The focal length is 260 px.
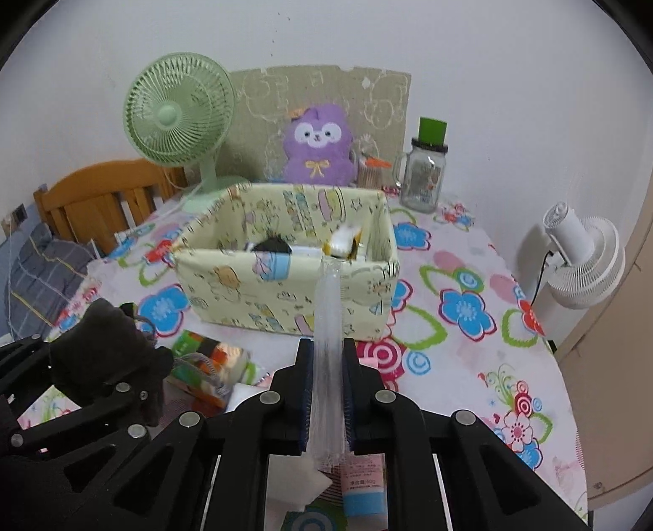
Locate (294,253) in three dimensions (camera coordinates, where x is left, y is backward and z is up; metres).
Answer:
(0.043, -0.346, 0.017)

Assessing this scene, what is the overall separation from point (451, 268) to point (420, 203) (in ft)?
0.581

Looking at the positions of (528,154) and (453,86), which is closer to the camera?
(453,86)

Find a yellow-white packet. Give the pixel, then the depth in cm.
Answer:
(344, 242), 23.7 cm

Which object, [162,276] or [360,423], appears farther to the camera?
[162,276]

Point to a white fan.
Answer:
(580, 254)

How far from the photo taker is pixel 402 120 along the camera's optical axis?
505mm

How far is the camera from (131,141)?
1.121 feet

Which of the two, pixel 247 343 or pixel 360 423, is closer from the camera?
pixel 360 423

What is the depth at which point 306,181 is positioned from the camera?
0.474 meters

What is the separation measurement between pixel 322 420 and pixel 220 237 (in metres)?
0.247

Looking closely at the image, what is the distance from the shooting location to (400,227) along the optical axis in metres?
0.436

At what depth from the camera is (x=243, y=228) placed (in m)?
0.342

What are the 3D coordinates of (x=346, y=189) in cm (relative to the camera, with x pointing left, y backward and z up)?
(-2.4, -30.9, 9.3)

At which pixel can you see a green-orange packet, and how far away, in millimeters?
[210, 364], 194 millimeters

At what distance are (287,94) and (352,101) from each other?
5.79 inches

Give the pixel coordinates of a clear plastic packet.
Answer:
(326, 330)

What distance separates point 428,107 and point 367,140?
0.169 meters

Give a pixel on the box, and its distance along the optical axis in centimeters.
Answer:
[285, 296], 21.2 centimeters

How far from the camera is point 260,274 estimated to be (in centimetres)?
19.7

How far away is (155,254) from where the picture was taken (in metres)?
0.364

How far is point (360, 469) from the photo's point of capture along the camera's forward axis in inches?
5.23
